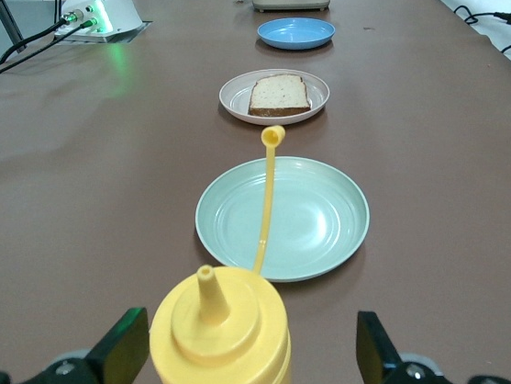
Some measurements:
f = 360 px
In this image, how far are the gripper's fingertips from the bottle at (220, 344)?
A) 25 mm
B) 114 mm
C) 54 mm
A
